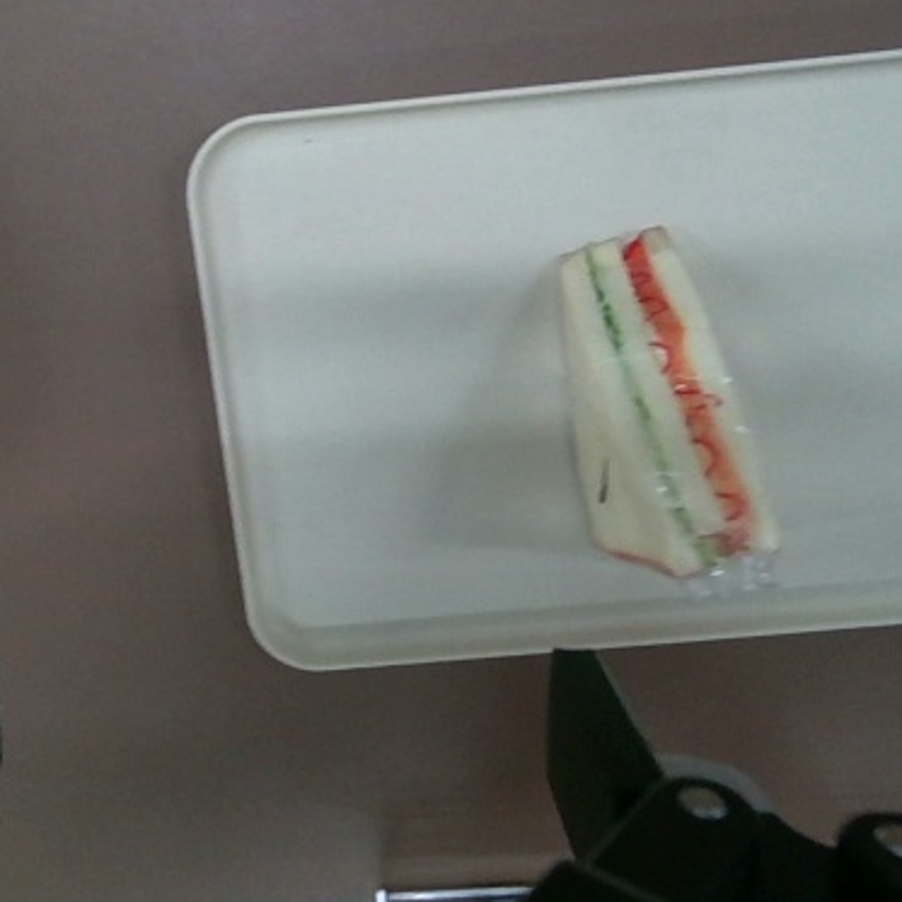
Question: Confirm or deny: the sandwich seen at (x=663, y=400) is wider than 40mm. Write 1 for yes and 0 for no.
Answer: 1

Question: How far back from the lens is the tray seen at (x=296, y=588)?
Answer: 461mm

